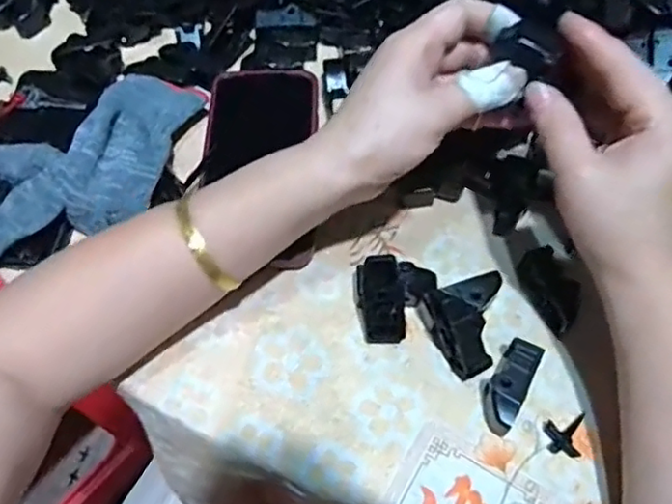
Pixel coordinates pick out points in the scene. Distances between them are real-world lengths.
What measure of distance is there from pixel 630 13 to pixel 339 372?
311 millimetres

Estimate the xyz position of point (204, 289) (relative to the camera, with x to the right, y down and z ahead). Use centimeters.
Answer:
(-7.0, 2.0, 32.6)

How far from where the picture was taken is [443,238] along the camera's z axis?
406mm

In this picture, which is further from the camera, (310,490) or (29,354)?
(310,490)

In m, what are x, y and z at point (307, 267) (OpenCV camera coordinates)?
(-0.018, 0.010, 0.394)

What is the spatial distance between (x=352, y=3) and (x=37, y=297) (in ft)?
1.054

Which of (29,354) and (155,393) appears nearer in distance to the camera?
(29,354)

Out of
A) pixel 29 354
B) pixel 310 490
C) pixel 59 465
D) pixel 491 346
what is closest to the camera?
pixel 29 354

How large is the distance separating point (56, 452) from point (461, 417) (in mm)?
1000

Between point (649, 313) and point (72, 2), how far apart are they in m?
0.492

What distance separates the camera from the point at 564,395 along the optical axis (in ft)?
1.162

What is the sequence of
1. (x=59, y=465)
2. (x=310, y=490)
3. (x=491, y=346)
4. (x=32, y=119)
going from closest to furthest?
(x=310, y=490), (x=491, y=346), (x=32, y=119), (x=59, y=465)

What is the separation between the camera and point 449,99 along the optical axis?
0.308 meters

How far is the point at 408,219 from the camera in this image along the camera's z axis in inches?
16.20

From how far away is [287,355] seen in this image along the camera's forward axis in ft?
1.200

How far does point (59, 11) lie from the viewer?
1.689 feet

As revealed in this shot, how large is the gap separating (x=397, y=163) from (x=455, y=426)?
0.147 metres

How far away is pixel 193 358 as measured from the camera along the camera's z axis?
14.30 inches

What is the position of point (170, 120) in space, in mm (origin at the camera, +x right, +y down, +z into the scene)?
(-115, -91, 426)

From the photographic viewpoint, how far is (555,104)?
1.015 feet

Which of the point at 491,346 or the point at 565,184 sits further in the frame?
the point at 491,346

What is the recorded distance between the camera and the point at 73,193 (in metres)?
0.380

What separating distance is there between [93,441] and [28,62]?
2.767 ft
